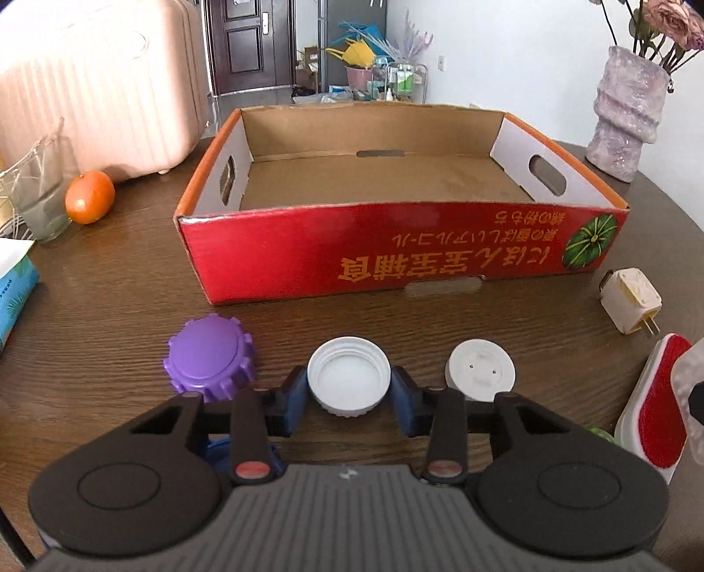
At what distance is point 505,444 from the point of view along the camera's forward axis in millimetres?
72

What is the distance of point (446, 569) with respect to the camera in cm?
3.4

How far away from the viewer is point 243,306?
0.685 ft

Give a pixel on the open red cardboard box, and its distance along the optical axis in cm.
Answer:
[395,251], 19.1 cm

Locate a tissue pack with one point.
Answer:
[13,286]

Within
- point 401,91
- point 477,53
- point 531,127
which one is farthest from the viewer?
point 401,91

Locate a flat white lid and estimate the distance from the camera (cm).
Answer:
(482, 372), 16.7 cm

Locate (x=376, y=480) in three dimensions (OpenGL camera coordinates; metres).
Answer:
(0.005, -0.036, -0.057)

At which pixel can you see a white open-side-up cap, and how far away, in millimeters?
(349,380), 151 millimeters

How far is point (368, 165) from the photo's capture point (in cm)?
35.1

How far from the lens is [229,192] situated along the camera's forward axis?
260 mm

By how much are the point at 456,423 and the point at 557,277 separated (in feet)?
0.71

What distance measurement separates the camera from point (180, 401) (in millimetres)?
85

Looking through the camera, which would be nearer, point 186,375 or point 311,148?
point 186,375

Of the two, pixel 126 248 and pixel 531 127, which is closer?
pixel 126 248

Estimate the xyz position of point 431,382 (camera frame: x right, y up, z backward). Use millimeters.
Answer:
(45, -49, -174)

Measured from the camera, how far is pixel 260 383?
17.2cm

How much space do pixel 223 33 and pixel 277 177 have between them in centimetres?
453.1

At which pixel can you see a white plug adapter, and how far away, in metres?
(630, 306), 0.183 metres

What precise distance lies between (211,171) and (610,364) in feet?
1.04

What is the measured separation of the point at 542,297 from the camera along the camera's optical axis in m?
0.22

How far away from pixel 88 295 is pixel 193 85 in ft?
0.90

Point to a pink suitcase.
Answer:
(97, 87)
